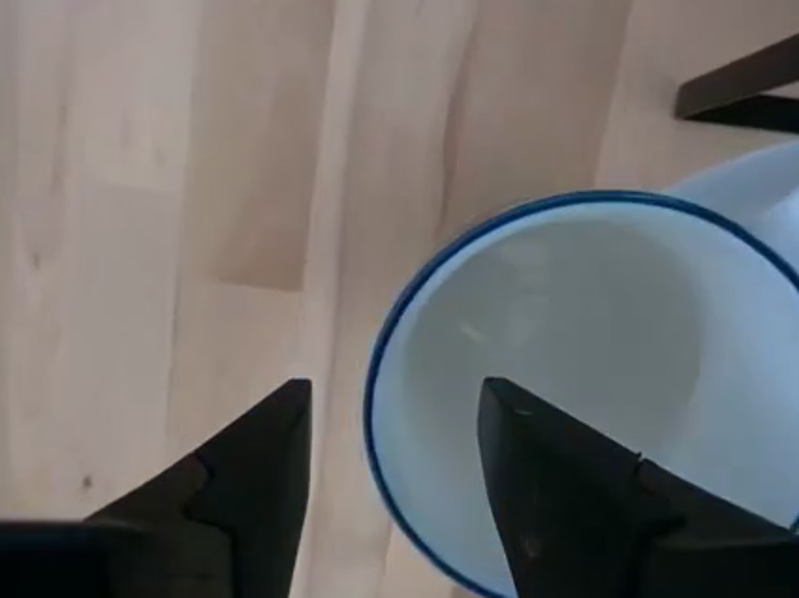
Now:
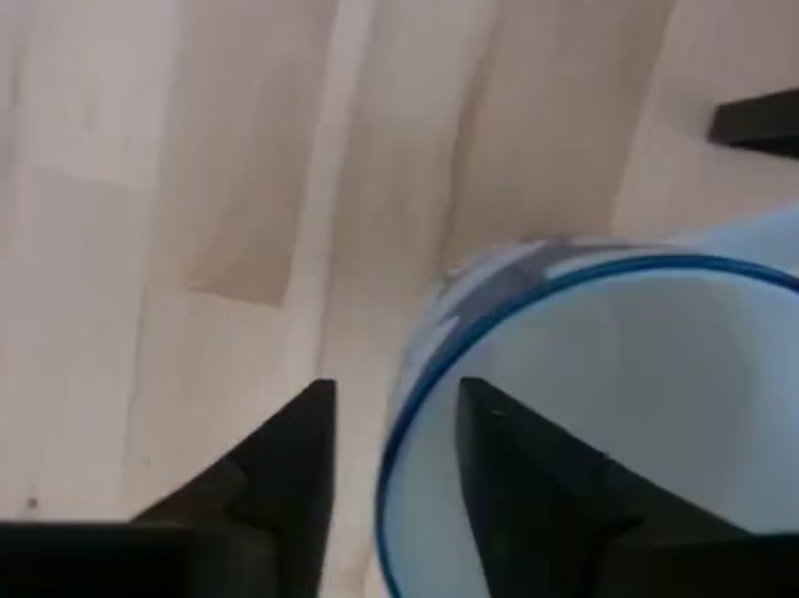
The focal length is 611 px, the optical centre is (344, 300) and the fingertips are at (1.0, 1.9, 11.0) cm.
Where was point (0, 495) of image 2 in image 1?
[60, 476]
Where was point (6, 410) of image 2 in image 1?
[61, 399]
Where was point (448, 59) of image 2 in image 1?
[434, 61]
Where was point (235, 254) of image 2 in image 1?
[253, 247]
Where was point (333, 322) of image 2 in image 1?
[345, 303]
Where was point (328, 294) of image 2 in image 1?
[339, 277]
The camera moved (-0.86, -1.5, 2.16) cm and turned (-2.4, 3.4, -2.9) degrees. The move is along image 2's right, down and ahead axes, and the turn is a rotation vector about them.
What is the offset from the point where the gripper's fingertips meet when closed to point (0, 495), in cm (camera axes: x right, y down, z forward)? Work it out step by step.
Match in image 1: (60, 476)
Lens distortion: small
Without the rotation = (60, 476) rotated by (2.4, -3.4, 2.9) degrees = (10, 438)
Parallax in y = 438 - 495 = -57 px
Pixels from centre = 438 - 300 = 138 px
Depth = (focal length · move down - pixels from centre · move ahead) / parallax = (611 · (-1.5) - 138 · 2.16) / (-57) = (-916.5 - 298.08) / (-57) = -1214.58 / (-57) = 21.3 cm
Right of the camera = (x - centre x) · depth / focal length = (0 - 344) · 21.3 / 611 = -12.0 cm
Down from the camera = (y - centre y) · depth / focal length = (495 - 300) · 21.3 / 611 = 6.8 cm
Offset = (right, down, depth) - fingertips = (-12.0, 6.8, 21.3) - (1.0, 1.9, 11.0) = (-13.0, 4.9, 10.3) cm
Would the fingertips close on that exact spot? no
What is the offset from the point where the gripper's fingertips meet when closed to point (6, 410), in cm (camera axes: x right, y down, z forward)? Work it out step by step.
Match in image 1: (61, 399)
Lens distortion: small
Without the rotation = (61, 399) rotated by (2.4, -3.4, 2.9) degrees = (13, 360)
Parallax in y = 360 - 410 = -50 px
Pixels from centre = 360 - 300 = 60 px
Depth = (focal length · move down - pixels from centre · move ahead) / parallax = (611 · (-1.5) - 60 · 2.16) / (-50) = (-916.5 - 129.6) / (-50) = -1046.1 / (-50) = 20.9 cm
Right of the camera = (x - centre x) · depth / focal length = (6 - 344) · 20.9 / 611 = -11.6 cm
Down from the camera = (y - centre y) · depth / focal length = (410 - 300) · 20.9 / 611 = 3.8 cm
Offset = (right, down, depth) - fingertips = (-11.6, 3.8, 20.9) - (1.0, 1.9, 11.0) = (-12.6, 1.9, 9.9) cm
Would the fingertips close on that exact spot? no
